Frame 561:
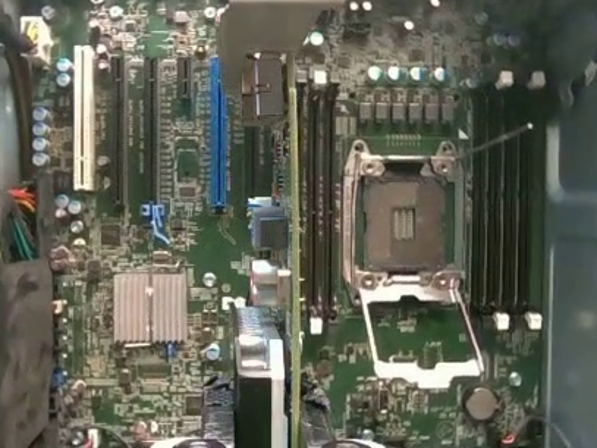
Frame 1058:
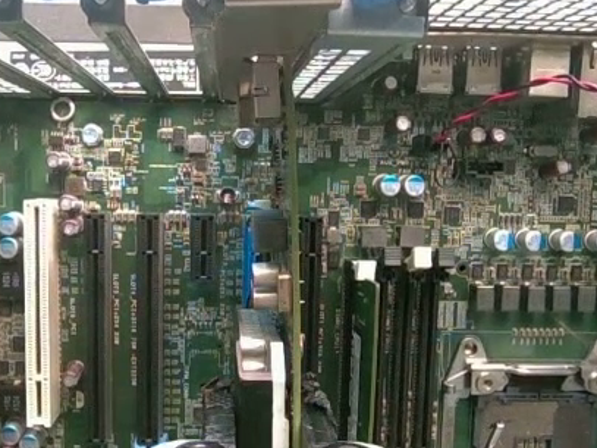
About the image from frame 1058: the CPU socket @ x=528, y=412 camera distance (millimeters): 245
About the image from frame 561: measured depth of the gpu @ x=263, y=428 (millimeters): 124
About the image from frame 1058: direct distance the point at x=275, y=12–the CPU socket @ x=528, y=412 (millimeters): 201
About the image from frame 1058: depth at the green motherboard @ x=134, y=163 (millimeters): 218
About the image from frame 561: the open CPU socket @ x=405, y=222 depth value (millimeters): 371
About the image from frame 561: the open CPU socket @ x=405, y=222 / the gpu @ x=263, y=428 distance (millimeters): 262
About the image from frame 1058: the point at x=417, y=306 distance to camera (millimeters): 235
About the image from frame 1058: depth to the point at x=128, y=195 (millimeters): 219
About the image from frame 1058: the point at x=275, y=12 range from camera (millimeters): 117
